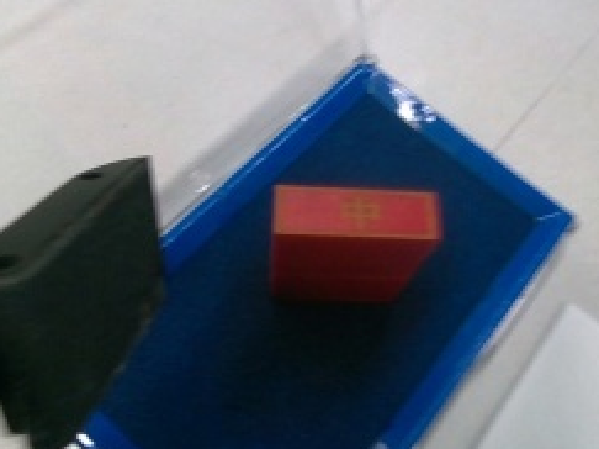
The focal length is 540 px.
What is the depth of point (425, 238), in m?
0.10
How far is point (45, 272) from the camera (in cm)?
6.5
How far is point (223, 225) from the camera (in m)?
0.14
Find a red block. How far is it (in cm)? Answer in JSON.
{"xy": [356, 235], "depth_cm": 10.4}
